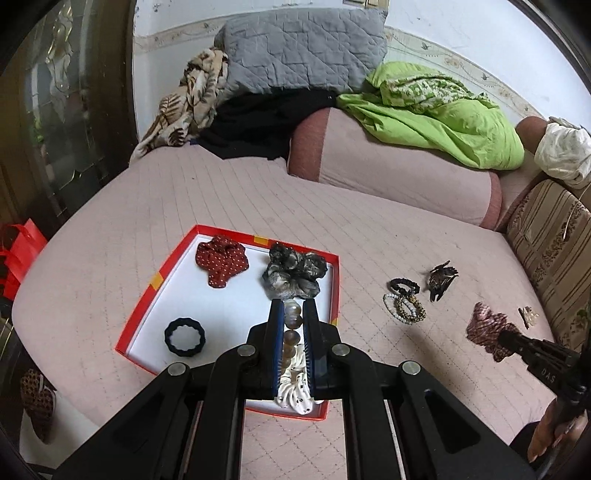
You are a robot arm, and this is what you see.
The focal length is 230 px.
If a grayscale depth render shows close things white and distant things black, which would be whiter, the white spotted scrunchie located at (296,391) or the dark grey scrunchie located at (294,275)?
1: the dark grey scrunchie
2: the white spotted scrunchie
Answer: 2
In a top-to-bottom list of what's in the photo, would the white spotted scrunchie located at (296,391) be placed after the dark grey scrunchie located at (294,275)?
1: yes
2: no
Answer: 1
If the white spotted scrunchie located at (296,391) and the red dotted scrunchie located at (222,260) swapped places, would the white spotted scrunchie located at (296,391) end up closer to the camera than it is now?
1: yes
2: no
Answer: 2
